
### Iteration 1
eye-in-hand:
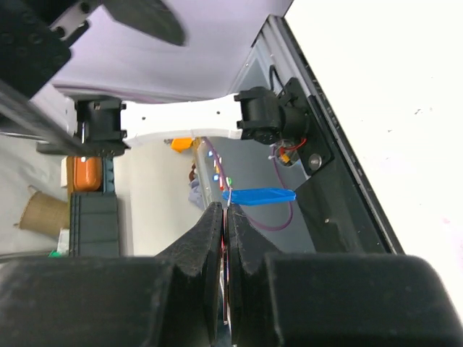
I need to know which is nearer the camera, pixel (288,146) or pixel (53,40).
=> pixel (53,40)
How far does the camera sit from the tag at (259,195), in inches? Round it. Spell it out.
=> six inches

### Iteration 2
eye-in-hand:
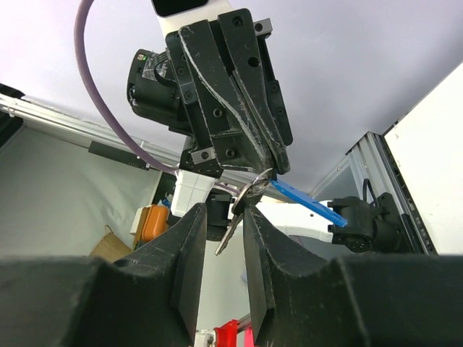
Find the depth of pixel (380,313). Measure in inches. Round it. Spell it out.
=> one inch
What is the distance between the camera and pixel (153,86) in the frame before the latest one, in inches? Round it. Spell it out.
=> thirty inches
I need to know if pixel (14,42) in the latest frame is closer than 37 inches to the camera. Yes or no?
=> yes
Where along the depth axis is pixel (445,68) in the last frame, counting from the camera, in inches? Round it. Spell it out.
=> twenty-three inches
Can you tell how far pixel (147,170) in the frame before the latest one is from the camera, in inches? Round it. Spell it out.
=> ninety-nine inches
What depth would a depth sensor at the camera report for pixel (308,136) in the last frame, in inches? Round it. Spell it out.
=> twenty-nine inches
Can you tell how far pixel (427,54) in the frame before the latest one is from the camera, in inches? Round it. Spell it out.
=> fourteen inches
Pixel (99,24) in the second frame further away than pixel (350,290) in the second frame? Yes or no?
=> yes
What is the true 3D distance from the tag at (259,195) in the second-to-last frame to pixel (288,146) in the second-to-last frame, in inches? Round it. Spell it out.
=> seventeen inches
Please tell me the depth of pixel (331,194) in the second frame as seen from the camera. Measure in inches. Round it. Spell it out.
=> thirty-one inches
